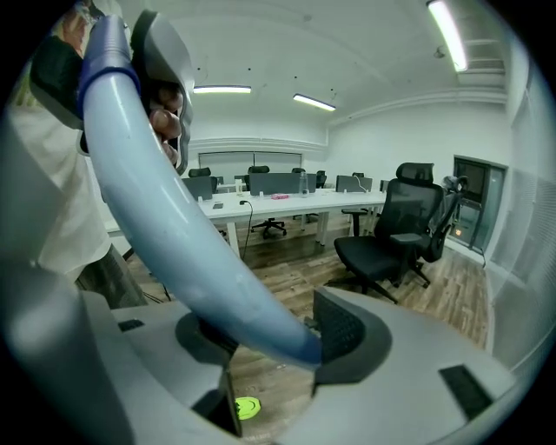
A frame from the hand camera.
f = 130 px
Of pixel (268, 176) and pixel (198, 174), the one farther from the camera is pixel (198, 174).
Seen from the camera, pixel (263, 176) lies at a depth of 1.41 metres.
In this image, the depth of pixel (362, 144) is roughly 3.25 metres.
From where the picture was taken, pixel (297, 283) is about 1.28 metres away.
